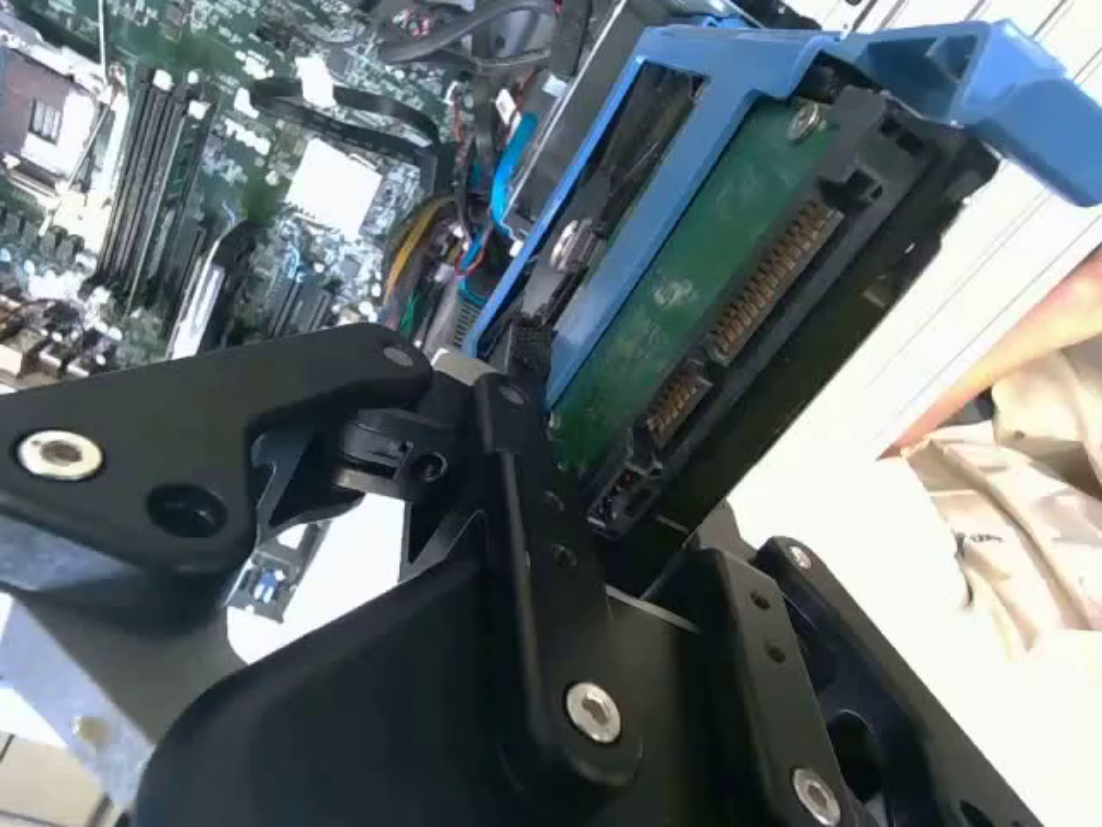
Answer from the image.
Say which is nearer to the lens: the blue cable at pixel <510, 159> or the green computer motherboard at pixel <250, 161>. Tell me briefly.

The blue cable, by the look of it.

